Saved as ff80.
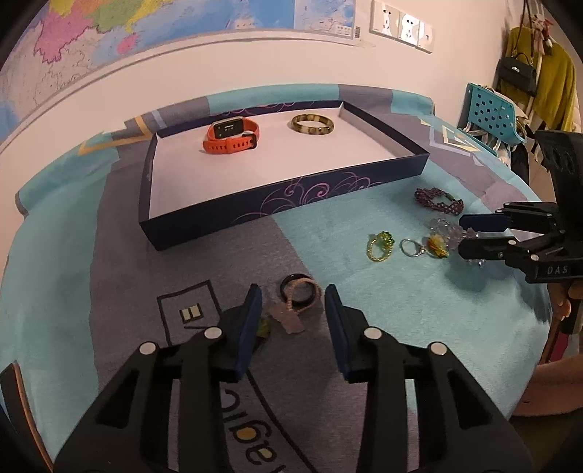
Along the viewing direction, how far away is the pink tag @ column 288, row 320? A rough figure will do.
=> Roughly 5 inches.
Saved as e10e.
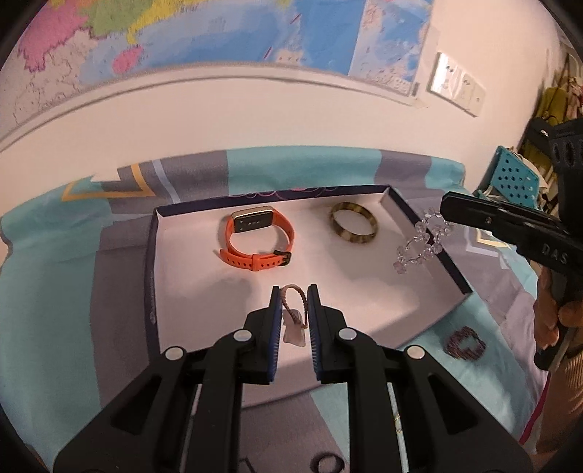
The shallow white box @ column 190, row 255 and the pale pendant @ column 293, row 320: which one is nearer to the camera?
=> The pale pendant.
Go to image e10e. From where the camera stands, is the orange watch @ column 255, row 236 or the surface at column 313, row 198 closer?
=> The orange watch @ column 255, row 236.
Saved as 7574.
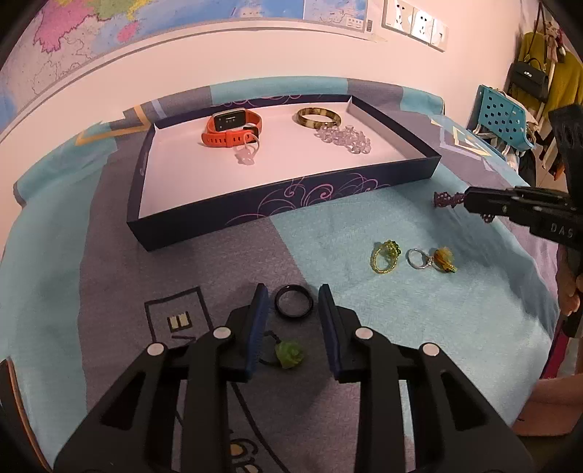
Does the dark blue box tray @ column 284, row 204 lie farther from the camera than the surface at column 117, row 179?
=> No.
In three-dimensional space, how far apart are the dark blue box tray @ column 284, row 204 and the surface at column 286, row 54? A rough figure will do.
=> Roughly 12 inches.
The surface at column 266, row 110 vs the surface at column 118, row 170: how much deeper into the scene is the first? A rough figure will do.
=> Roughly 3 inches.
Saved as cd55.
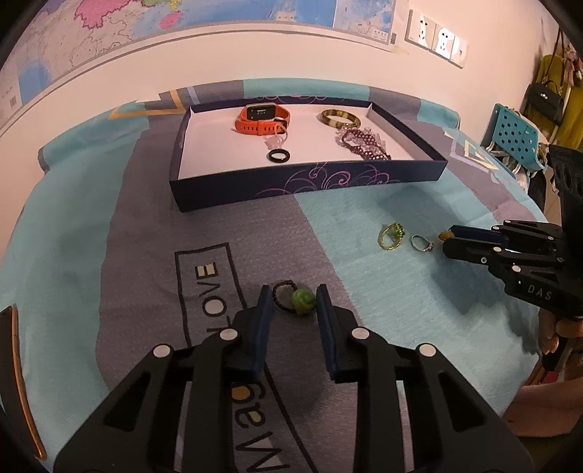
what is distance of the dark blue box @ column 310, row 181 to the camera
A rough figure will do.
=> Roughly 7 inches.
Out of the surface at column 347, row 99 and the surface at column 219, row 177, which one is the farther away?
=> The surface at column 347, row 99.
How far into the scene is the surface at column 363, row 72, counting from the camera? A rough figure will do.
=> Roughly 14 inches.
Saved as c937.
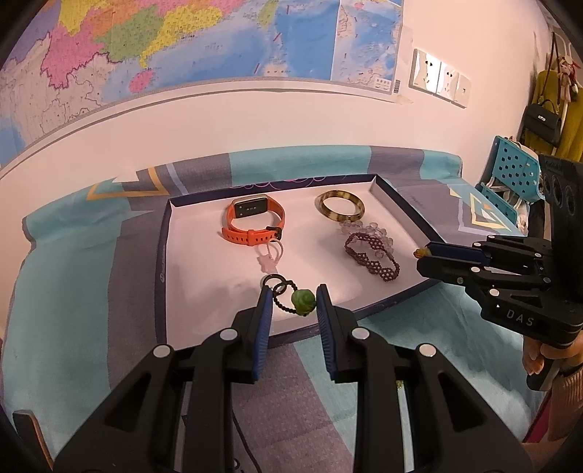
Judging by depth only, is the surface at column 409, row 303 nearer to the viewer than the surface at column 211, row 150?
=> Yes.
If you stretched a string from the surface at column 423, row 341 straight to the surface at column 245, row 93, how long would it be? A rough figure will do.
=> Roughly 14 inches.
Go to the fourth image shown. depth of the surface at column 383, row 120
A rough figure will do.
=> Roughly 12 inches.
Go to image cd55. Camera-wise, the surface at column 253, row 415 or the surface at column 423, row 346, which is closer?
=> The surface at column 423, row 346.
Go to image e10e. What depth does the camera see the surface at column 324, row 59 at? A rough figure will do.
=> Roughly 9 inches.
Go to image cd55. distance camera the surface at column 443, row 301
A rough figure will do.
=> Roughly 5 inches.
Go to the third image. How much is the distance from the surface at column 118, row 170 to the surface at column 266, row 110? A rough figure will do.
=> Roughly 8 inches.
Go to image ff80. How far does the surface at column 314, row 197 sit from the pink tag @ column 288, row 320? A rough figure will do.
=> Roughly 4 inches.
